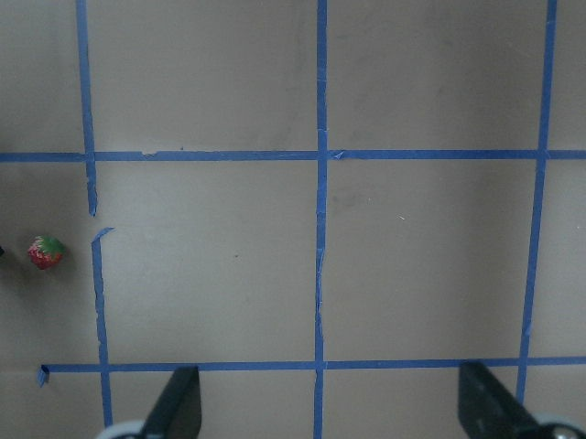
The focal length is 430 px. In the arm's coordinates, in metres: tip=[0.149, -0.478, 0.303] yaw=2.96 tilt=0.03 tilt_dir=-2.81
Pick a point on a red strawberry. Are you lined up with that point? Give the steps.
Red strawberry: pixel (46, 251)
Where the gripper would land: (300, 249)
Error right in the image ≈ -0.261 m
Error up in the image ≈ 0.010 m
Image right, in the arm's axes = (cos(yaw), sin(yaw)) = (cos(2.96), sin(2.96)) = (-0.984, 0.181)
Image up, in the arm's axes = (-sin(yaw), cos(yaw)) = (-0.181, -0.984)
Move = error right × image right + error up × image up = -0.261 × (-0.984, 0.181) + 0.010 × (-0.181, -0.984) = (0.255, -0.057) m
Target = tip + move = (0.149, -0.478) + (0.255, -0.057) = (0.404, -0.535) m
Distance to move = √(0.255² + (-0.057)²) = 0.261 m
Lined up (within 0.02 m)? 0.261 ≥ 0.02, so no
